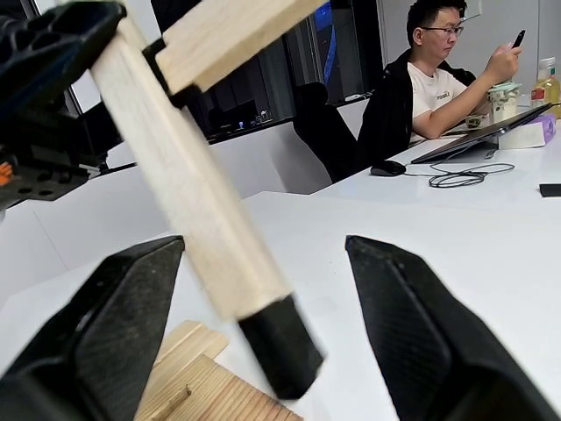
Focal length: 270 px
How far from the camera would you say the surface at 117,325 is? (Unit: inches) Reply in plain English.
Looks like 2.4 inches.

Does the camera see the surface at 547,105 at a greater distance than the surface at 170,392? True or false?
True

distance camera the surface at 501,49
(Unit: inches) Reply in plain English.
I'd estimate 32.9 inches.

